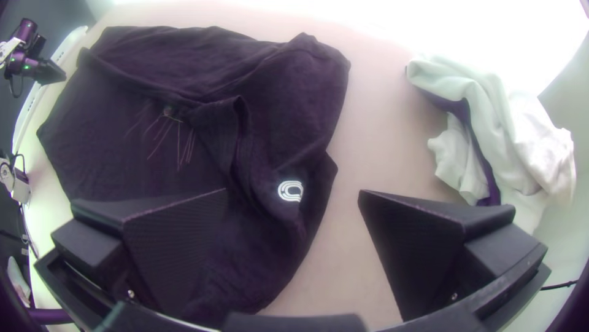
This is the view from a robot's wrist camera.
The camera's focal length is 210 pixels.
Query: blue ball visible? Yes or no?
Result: no
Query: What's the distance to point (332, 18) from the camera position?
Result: roughly 34.5 cm
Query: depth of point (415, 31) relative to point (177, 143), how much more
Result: roughly 13.1 cm
